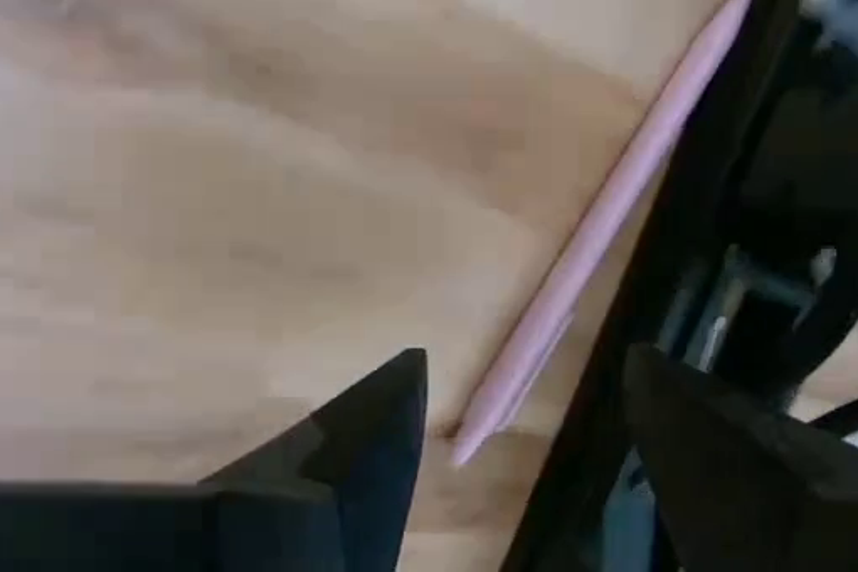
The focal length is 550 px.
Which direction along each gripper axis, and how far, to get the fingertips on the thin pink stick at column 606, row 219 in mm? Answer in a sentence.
The end effector reaches the thin pink stick at column 606, row 219 with its fingertips after moving 24 mm right, 19 mm up and 43 mm forward.
